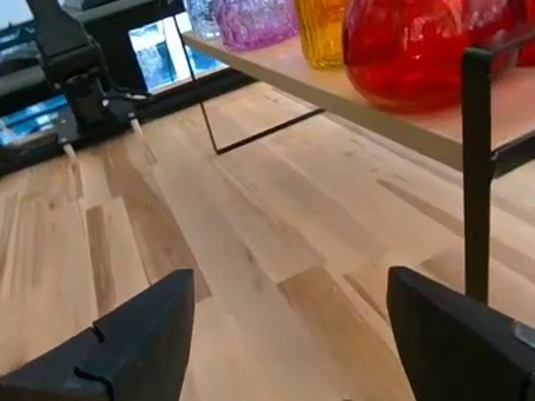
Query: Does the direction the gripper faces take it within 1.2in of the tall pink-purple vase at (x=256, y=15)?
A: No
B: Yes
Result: A
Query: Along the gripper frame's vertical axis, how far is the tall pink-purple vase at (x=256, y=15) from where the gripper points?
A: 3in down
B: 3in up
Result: B
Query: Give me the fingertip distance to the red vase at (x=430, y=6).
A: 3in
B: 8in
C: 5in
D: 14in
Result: C
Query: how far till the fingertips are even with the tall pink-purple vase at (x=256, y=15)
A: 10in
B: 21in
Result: A
